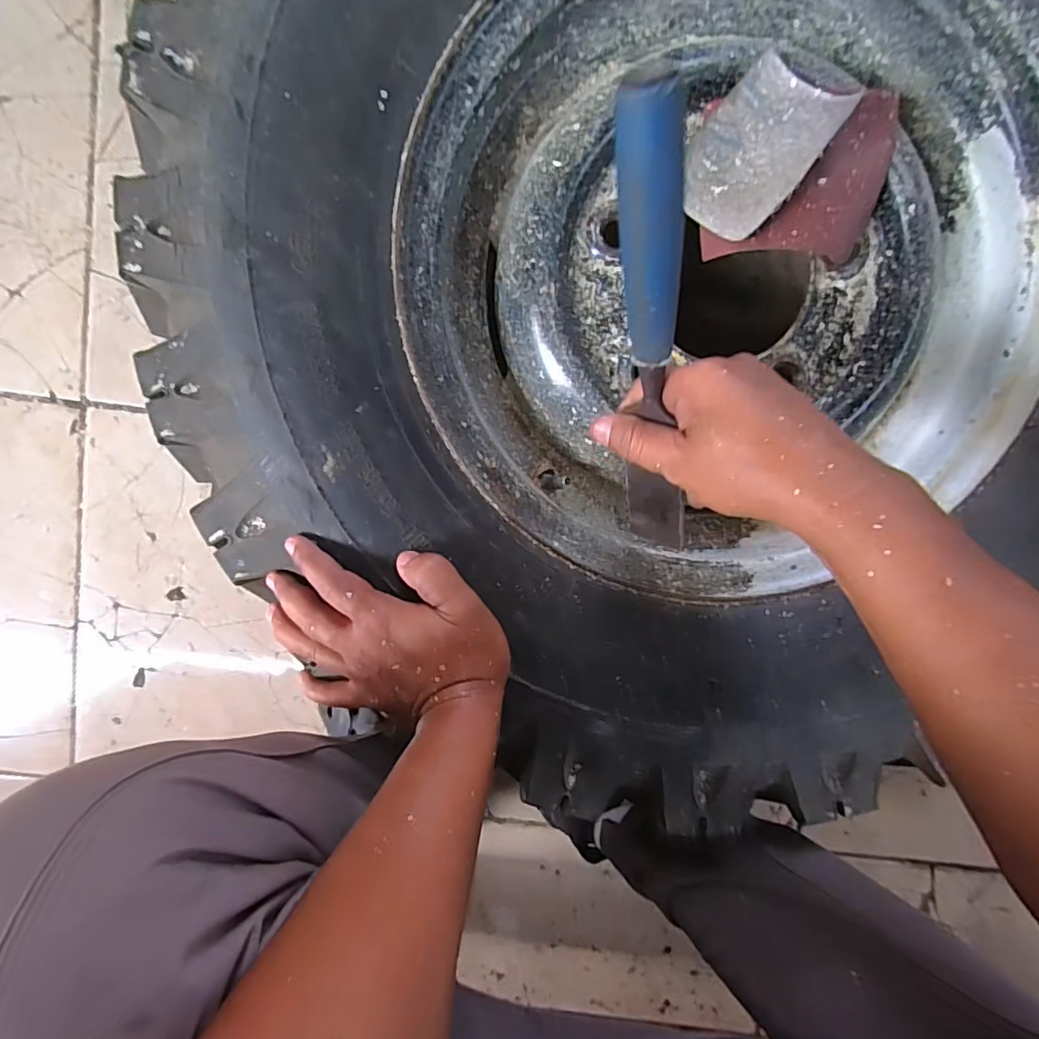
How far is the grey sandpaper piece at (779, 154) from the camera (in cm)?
32.9
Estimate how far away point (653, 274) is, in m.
0.249
